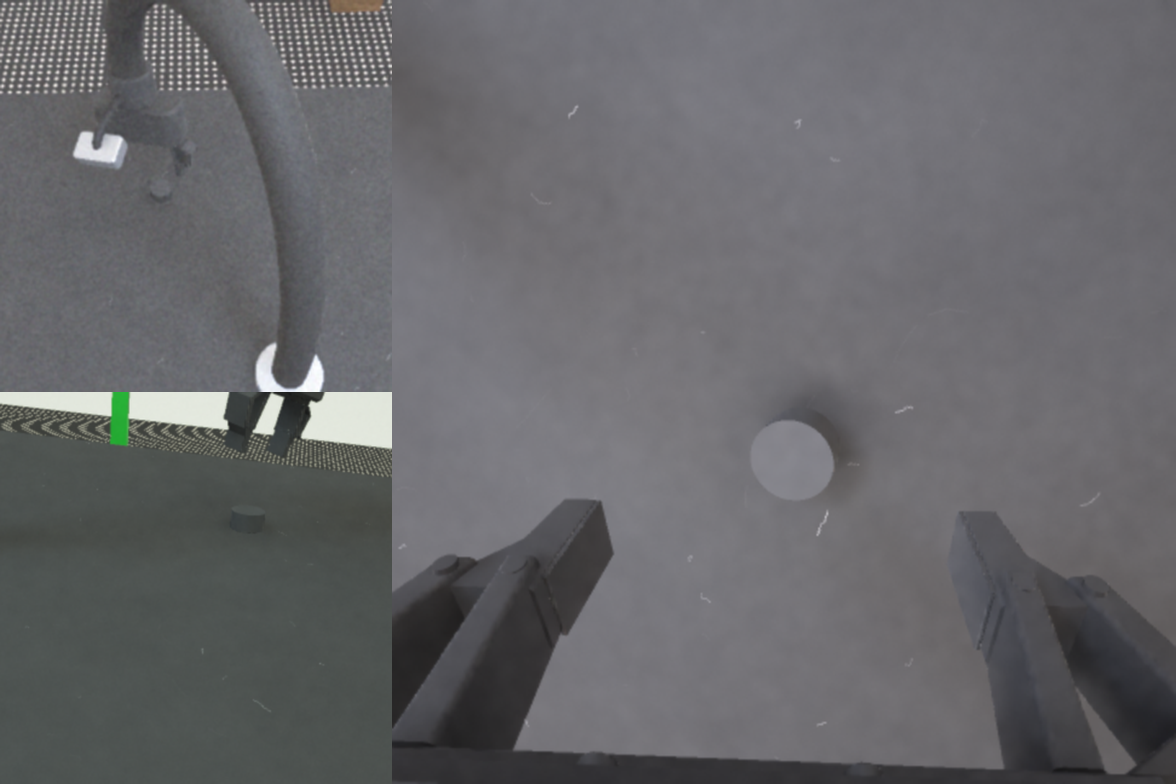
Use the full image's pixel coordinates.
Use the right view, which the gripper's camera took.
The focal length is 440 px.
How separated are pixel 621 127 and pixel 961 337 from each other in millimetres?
164

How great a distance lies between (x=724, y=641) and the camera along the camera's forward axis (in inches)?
9.38

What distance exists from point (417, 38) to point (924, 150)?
0.224 meters

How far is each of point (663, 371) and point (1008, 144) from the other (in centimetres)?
16.6

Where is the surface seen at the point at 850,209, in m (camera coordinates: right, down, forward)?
(0.026, -0.071, 0.168)

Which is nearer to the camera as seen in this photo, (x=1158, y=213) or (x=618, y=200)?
(x=1158, y=213)

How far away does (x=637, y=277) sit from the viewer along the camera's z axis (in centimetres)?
19.9

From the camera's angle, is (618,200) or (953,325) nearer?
(953,325)

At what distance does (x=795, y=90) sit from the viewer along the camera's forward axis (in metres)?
0.163

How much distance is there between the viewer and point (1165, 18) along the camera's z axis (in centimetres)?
12.9

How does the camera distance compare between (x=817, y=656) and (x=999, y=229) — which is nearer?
(x=999, y=229)

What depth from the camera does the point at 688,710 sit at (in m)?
0.258

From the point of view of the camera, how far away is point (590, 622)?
0.857ft

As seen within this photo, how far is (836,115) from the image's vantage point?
0.529 feet

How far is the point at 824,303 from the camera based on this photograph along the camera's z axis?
0.589 ft

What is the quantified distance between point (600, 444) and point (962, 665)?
8.19 inches

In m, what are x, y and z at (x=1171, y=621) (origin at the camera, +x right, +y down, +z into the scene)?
(0.162, 0.096, 0.172)
